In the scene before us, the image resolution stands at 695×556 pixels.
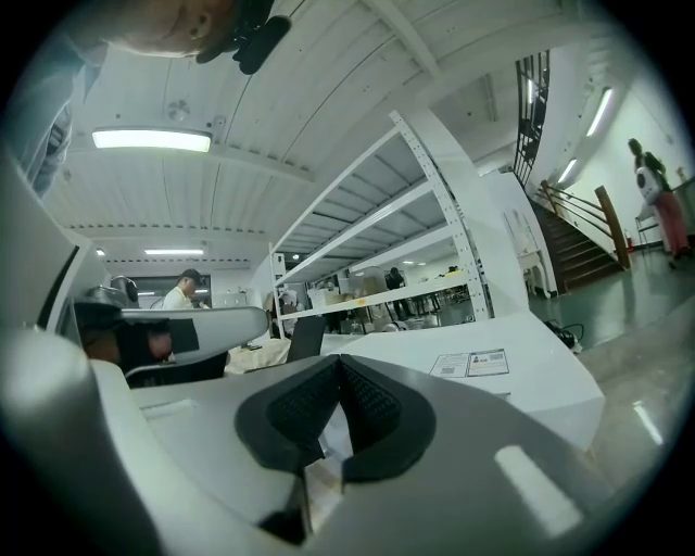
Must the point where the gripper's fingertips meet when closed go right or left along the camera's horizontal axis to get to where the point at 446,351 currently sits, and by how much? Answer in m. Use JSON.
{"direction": "right", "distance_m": 0.166}

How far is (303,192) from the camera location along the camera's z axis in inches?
91.55

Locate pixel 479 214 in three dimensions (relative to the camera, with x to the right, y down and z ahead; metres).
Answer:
(0.805, -0.351, 0.777)

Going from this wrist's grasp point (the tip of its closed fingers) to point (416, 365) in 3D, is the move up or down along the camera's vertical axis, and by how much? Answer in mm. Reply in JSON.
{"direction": "down", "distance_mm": 77}

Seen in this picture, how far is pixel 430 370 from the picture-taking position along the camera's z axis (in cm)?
17.4

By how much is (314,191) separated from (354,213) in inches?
40.05

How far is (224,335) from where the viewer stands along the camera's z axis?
0.088 m

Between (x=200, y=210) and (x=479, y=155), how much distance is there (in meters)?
6.706

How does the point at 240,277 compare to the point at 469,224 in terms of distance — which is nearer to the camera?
the point at 469,224

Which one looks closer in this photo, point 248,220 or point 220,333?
point 220,333

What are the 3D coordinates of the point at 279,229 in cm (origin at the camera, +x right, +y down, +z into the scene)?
(-128.6, -88.2, 310.3)

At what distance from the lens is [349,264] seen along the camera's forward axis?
173.9 cm

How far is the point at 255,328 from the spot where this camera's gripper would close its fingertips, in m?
0.060

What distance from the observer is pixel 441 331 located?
32.0 centimetres

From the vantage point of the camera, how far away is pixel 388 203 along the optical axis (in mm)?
1426

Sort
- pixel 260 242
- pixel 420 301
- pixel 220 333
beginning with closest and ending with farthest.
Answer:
pixel 220 333 → pixel 260 242 → pixel 420 301

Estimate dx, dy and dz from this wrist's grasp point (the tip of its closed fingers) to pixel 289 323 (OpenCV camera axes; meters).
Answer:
(-1.560, 1.375, 4.375)

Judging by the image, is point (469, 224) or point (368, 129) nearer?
point (469, 224)

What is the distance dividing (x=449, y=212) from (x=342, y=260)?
1.049m

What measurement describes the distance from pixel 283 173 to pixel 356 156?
0.890 metres

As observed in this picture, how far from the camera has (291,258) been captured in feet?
15.652

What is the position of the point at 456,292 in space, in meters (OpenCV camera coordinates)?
(3.000, 0.508, 3.835)

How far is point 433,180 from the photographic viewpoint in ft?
1.943

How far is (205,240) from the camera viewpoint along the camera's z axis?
2.586m

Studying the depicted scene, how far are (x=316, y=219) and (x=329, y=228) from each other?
0.854 feet

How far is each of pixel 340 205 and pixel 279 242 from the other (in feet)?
2.837

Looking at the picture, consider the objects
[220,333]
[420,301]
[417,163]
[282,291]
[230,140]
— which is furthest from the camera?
[282,291]
